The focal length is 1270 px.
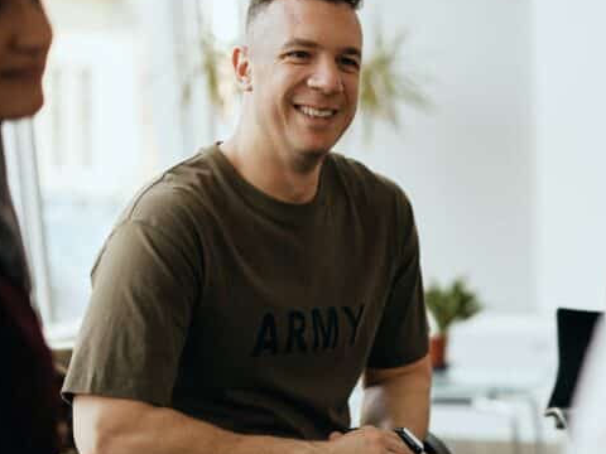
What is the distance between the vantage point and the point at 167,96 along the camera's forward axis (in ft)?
18.6

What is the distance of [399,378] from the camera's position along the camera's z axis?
256 centimetres

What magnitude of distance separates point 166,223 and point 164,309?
160 mm

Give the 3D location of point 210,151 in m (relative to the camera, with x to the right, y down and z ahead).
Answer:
(-0.17, -0.14, 2.37)

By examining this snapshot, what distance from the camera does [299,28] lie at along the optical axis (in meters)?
2.46

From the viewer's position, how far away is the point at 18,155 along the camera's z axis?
4710 millimetres

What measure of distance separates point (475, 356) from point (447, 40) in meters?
1.33

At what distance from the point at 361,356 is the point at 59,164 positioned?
299 centimetres

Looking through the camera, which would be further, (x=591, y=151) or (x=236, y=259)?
(x=591, y=151)

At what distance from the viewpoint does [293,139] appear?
234cm

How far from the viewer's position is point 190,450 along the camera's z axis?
6.76 feet

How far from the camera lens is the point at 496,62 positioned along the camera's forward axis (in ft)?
17.2

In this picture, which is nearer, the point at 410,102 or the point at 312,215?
the point at 312,215

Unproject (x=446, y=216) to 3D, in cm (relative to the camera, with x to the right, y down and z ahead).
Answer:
(61, -5, 540)

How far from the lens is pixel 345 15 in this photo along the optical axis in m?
2.48

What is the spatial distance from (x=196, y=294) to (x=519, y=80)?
3275 mm

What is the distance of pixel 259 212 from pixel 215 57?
3.24m

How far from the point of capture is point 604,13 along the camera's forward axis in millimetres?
4869

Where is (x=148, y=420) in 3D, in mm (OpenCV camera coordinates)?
(-246, 310, 2049)

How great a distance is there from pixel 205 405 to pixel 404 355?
506 mm

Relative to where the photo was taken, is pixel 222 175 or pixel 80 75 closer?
pixel 222 175
